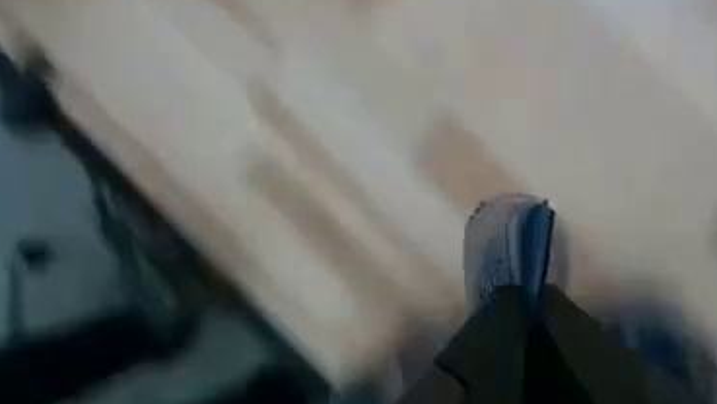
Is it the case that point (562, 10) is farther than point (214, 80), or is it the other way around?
point (214, 80)

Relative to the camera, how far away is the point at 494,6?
353 millimetres

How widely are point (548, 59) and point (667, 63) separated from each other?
0.065m

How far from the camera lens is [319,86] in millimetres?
401

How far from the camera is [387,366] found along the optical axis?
41.4 cm

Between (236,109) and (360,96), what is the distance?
8.6cm

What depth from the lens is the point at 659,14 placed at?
1.049 feet

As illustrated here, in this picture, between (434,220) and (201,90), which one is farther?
(201,90)

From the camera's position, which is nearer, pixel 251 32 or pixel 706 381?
pixel 706 381

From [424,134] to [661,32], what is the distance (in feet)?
0.482

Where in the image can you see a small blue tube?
[510, 245]

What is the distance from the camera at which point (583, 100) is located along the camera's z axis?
0.342 metres

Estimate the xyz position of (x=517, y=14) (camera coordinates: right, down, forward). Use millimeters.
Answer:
(91, -107, 348)

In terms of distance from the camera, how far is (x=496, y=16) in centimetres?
35.3

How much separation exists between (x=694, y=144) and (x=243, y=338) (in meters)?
0.316

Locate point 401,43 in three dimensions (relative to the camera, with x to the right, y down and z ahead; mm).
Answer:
(26, -94, 377)

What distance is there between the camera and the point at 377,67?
38.5cm

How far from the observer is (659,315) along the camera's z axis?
345 mm
